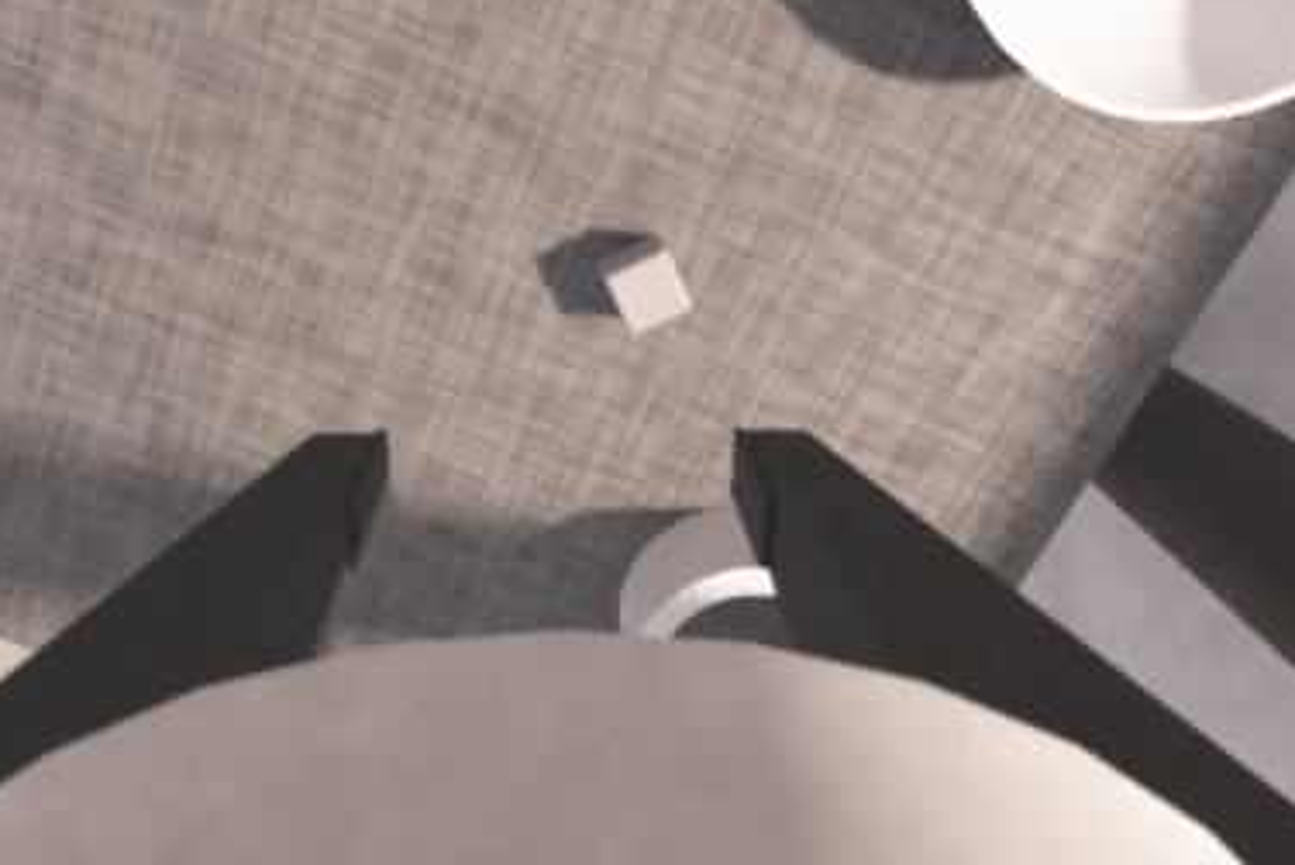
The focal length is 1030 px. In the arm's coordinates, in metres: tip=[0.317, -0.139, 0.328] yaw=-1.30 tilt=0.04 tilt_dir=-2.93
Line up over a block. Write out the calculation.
Block: at (645, 284)
Going straight down, the gripper lands at: (560, 144)
Gap right in the picture ≈ 0.030 m
Gap up in the picture ≈ -0.047 m
Picture right, in the arm's axes = (cos(yaw), sin(yaw)) = (cos(-1.30), sin(-1.30)) = (0.267, -0.964)
Picture up, in the arm's axes = (-sin(yaw), cos(yaw)) = (0.964, 0.267)
Move = gap right × picture right + gap up × picture up = 0.030 × (0.267, -0.964) + (-0.047) × (0.964, 0.267) = (-0.037, -0.041) m
New position = tip + move = (0.317, -0.139) + (-0.037, -0.041) = (0.280, -0.180) m
Distance to move = √((-0.037)² + (-0.041)²) = 0.055 m
Lined up to begin with (within 0.02 m)? 0.055 ≥ 0.02, so no
